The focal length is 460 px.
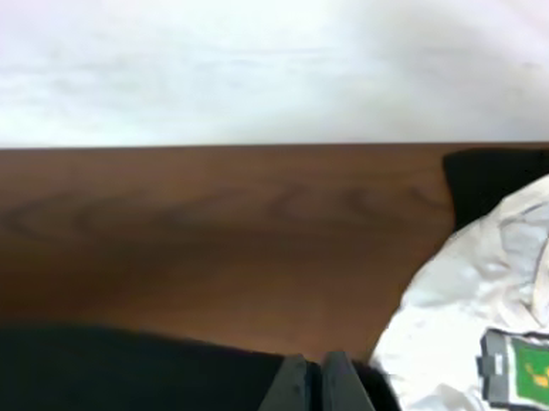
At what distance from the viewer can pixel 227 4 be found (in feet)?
1.389

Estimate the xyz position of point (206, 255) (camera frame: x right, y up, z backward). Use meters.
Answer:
(-0.078, -0.059, -0.547)

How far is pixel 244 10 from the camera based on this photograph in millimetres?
426

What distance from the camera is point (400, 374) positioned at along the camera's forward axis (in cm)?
43.6

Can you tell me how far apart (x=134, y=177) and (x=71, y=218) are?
0.090 metres

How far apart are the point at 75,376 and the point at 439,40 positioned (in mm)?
433

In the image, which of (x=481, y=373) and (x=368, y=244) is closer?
(x=481, y=373)

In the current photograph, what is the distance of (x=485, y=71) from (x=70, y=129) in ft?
1.643

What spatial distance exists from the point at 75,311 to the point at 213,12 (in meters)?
0.355

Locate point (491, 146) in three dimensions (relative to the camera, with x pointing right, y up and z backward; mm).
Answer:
(278, 76, -567)

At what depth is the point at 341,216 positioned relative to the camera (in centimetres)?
54.9

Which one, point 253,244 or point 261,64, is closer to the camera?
point 261,64

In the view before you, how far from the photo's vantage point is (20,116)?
0.593 metres

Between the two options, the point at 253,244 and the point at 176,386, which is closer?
the point at 176,386

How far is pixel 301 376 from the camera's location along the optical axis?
0.271 feet

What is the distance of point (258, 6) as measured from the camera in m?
0.422

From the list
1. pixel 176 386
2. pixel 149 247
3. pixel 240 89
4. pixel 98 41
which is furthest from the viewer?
pixel 149 247

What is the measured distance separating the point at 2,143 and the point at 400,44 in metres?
0.530

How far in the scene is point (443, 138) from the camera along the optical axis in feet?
1.866

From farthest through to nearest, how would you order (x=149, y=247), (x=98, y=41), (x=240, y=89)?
(x=149, y=247) → (x=240, y=89) → (x=98, y=41)

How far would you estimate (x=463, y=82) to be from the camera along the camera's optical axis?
0.484 metres

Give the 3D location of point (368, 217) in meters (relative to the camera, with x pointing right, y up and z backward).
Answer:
(0.113, -0.014, -0.543)

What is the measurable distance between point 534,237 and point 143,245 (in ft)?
1.468
